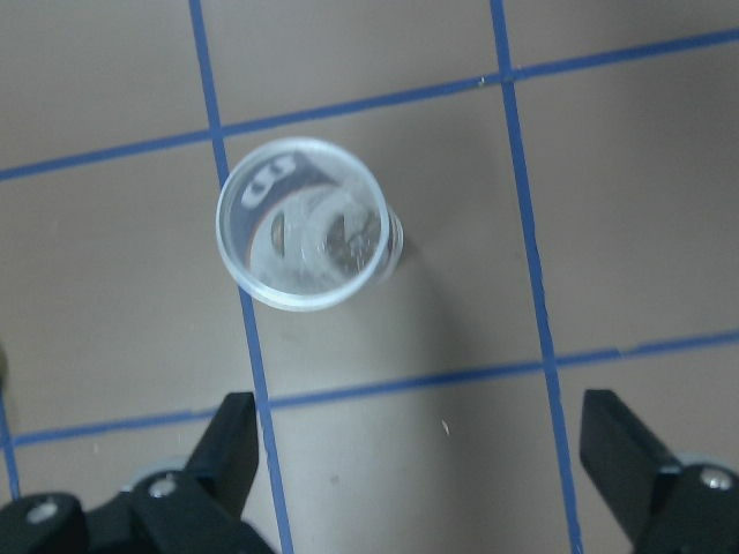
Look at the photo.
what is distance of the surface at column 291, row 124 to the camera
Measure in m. 0.448m
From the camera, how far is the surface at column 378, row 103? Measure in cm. 44.2cm
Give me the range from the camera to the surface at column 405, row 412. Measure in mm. 447mm
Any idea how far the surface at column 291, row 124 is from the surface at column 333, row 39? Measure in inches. 3.0in
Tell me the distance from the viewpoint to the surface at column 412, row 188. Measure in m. 0.442m
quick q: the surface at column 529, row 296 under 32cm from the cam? no
